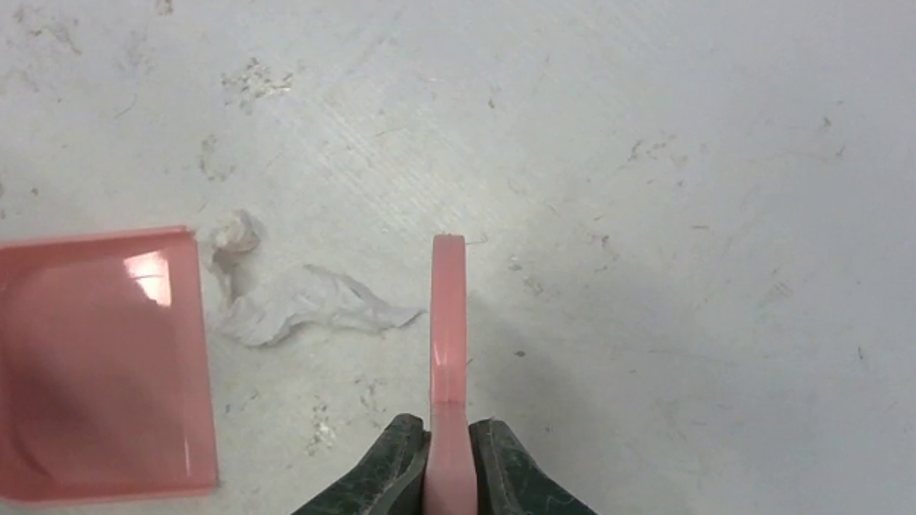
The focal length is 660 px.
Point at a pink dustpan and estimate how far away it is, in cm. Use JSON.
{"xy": [70, 362], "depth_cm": 36.5}
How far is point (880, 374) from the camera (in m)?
0.342
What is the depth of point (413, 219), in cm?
35.1
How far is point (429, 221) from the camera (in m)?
0.351
